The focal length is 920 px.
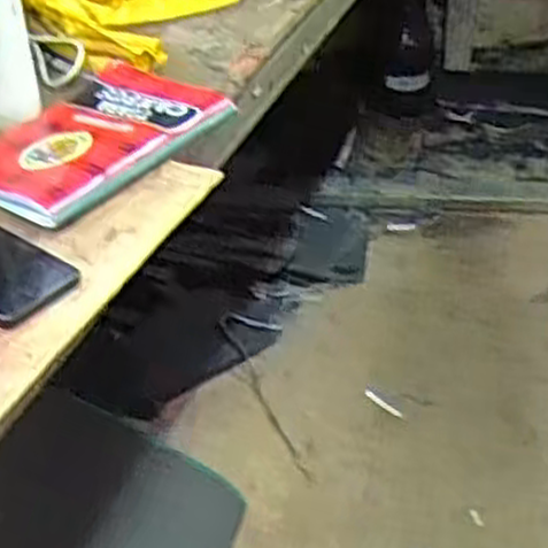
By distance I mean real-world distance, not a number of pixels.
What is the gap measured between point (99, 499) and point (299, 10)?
76.4 centimetres

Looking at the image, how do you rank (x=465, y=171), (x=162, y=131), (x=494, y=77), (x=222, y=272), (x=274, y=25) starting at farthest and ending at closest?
1. (x=494, y=77)
2. (x=465, y=171)
3. (x=222, y=272)
4. (x=274, y=25)
5. (x=162, y=131)

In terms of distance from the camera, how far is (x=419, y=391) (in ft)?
5.53

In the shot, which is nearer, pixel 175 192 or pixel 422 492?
pixel 175 192

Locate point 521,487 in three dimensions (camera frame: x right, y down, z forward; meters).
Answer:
(0.395, 0.340, 1.534)

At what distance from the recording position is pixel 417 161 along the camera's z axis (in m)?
2.15

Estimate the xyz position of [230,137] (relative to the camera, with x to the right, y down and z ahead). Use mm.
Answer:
(-48, -150, 998)

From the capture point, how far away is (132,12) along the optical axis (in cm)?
114.5

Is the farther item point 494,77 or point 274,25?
point 494,77

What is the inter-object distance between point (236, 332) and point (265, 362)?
9.8 centimetres

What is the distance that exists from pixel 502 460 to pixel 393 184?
28.24 inches

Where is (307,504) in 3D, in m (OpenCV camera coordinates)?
(0.052, 0.363, 1.499)

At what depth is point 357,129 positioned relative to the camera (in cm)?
210.5

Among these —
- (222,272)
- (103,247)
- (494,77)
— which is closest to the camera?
(103,247)

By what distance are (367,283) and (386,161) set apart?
0.38 metres

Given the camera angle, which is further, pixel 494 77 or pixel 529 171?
pixel 494 77

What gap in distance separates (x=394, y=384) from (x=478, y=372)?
0.517 feet

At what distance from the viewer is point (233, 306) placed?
5.878 ft

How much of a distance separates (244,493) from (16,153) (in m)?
0.81

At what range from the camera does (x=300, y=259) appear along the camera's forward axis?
1.88 meters

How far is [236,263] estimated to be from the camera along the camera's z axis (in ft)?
5.99

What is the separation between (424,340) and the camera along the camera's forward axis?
1768mm

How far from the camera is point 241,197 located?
75.31 inches
